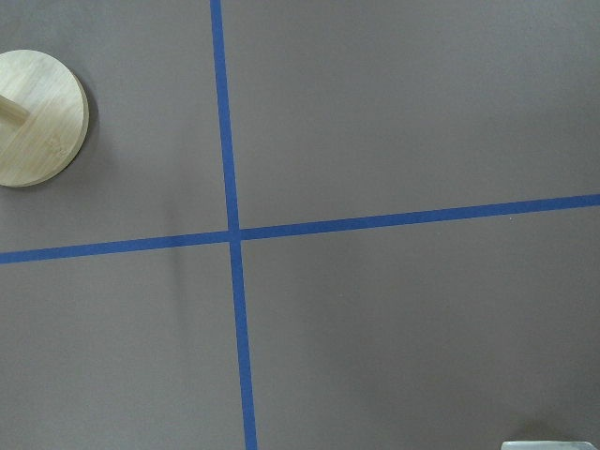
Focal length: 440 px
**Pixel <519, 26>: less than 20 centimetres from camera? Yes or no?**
no

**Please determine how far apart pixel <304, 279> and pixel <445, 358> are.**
roughly 13.7 centimetres

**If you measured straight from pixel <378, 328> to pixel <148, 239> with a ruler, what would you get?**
roughly 21.8 centimetres

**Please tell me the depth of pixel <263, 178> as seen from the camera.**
roughly 39.0 centimetres

